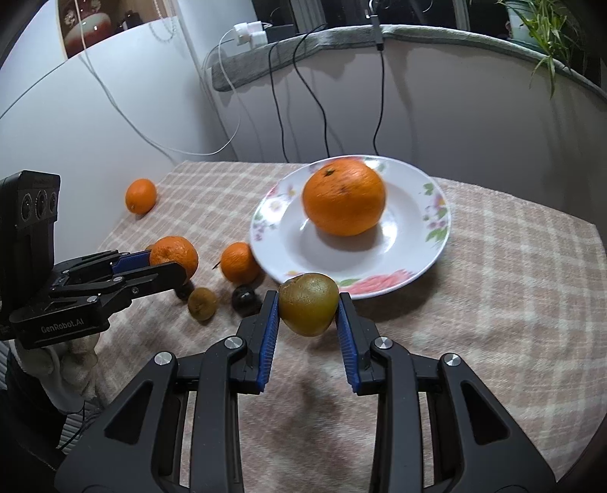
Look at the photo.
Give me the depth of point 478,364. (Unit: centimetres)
Approximately 11.1 cm.
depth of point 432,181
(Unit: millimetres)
Approximately 194 mm.
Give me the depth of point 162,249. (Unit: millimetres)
Approximately 145 mm.
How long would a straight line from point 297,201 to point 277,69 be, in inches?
Approximately 13.4 in.
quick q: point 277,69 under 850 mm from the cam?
Yes.
